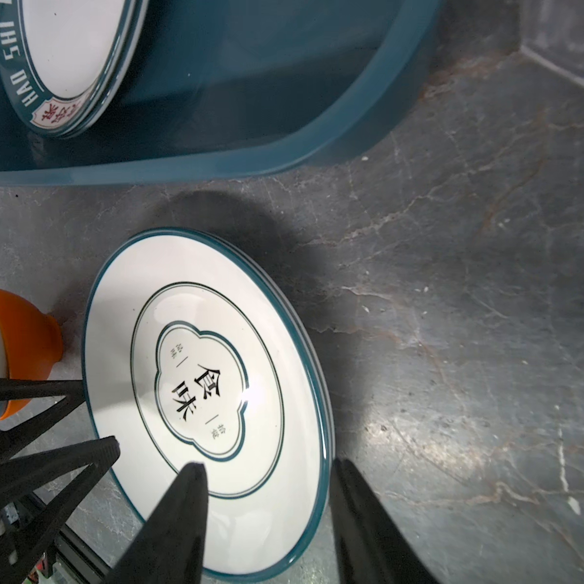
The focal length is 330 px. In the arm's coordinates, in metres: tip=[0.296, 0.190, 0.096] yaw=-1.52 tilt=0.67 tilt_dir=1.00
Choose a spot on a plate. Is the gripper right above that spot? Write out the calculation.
Plate: at (63, 45)
Spot straight below the gripper: (353, 380)
Offset right in the picture: about -0.210 m
Offset up in the picture: about 0.203 m
Picture right, in the arm's axes = (cos(yaw), sin(yaw)) = (cos(-1.52), sin(-1.52)) = (0.051, -0.999)
Picture up, in the arm's axes = (-sin(yaw), cos(yaw)) = (0.999, 0.051)
Move = offset right * picture right + offset up * picture up = -0.210 * (0.051, -0.999) + 0.203 * (0.999, 0.051) = (0.192, 0.220) m
Goal = tip + move = (0.296, 0.190) + (0.192, 0.220) = (0.488, 0.410) m
Length of the move = sqrt(0.192^2 + 0.220^2) = 0.292 m
Lined up (within 0.02 m)? 0.292 >= 0.02, so no
